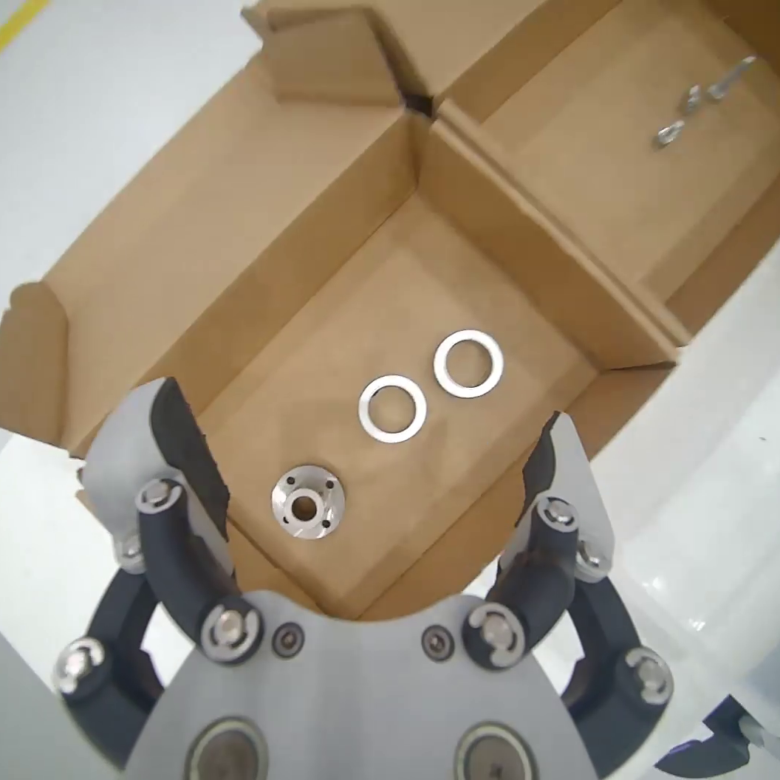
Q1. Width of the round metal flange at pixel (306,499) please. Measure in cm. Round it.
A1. Approximately 6 cm.

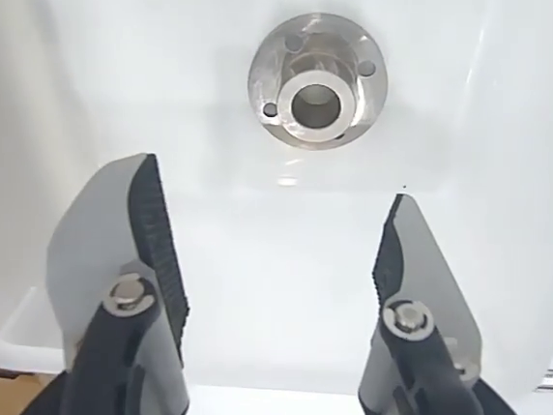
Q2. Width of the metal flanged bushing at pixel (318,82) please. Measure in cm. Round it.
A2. Approximately 6 cm.

